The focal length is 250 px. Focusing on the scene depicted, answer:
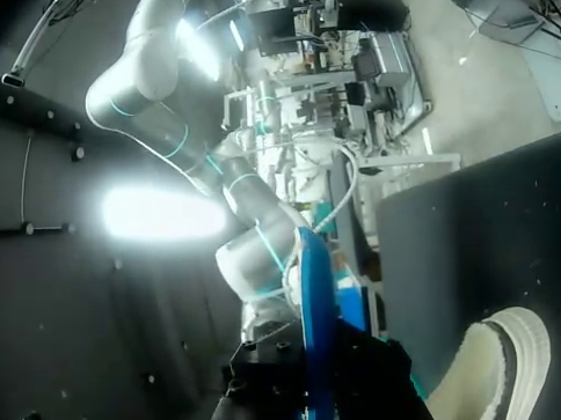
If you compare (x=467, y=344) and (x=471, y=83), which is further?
(x=471, y=83)

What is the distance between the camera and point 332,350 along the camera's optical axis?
0.08 m

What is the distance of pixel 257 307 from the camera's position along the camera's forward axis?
37.4 centimetres

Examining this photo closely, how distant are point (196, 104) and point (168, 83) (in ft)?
15.07

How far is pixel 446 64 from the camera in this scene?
102.0cm

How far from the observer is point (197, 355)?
11.006ft

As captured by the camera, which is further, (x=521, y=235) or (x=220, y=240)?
(x=220, y=240)

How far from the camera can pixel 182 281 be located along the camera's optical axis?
139.12 inches

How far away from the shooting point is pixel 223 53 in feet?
16.28

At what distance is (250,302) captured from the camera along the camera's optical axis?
1.311ft

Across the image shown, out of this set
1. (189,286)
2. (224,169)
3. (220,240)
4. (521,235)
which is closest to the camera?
(521,235)

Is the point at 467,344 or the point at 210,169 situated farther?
the point at 210,169

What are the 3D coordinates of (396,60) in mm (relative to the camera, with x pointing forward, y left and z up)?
(1395, -782, 1120)

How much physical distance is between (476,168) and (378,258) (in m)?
1.11

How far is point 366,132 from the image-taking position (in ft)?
9.69

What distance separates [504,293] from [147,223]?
2856mm

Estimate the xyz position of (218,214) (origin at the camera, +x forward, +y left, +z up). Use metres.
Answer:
(4.039, 1.045, -0.064)

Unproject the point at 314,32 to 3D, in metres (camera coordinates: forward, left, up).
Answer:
(1.641, -0.211, 1.489)

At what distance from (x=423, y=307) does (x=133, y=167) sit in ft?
10.89

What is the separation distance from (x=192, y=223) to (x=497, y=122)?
348.4 cm

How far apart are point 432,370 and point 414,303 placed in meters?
0.14

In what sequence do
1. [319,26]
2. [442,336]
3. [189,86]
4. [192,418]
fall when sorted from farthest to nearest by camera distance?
1. [189,86]
2. [192,418]
3. [319,26]
4. [442,336]

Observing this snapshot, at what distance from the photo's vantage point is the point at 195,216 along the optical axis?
11.227 feet
